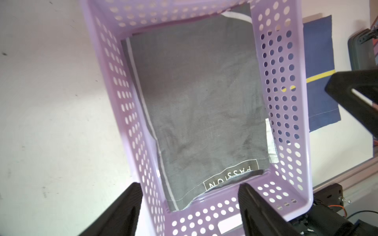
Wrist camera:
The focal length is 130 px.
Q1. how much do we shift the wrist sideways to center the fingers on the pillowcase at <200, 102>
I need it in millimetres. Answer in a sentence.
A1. Relative to the jaws, the side-to-side position of the pillowcase at <200, 102> is 18 millimetres to the right.

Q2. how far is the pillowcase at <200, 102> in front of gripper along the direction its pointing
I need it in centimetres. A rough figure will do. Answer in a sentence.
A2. For the fingertips to be even with the pillowcase at <200, 102>, the arm must advance 13 centimetres.

